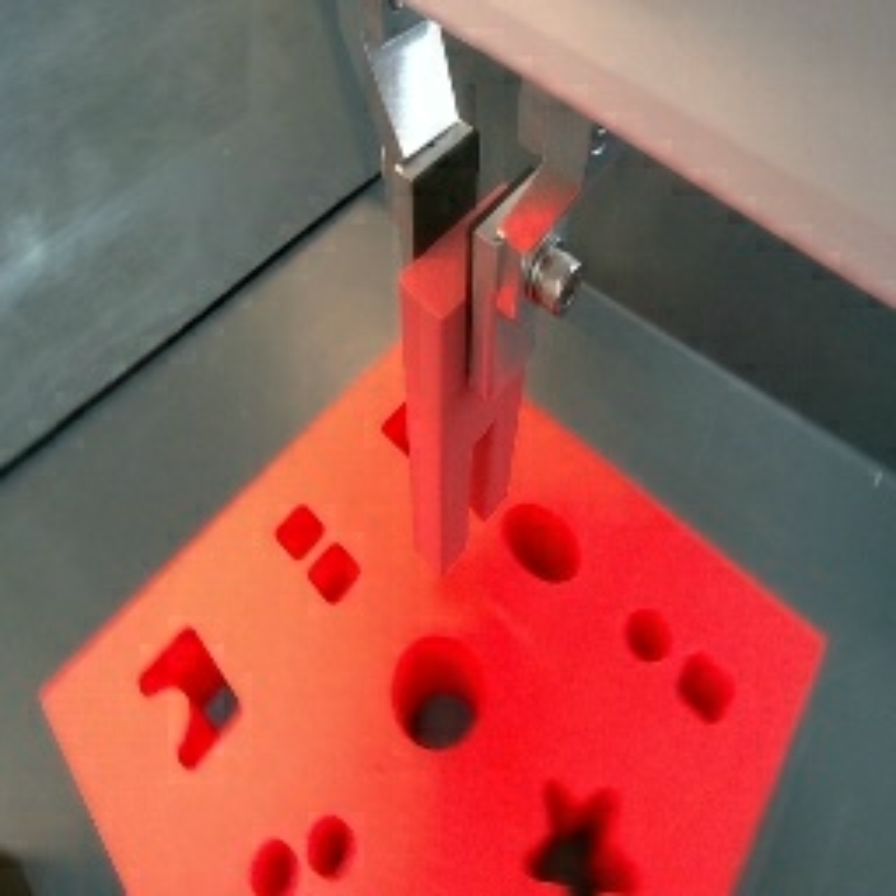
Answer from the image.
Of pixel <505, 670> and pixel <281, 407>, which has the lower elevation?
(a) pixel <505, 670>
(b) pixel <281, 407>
b
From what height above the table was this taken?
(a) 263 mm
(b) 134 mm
a
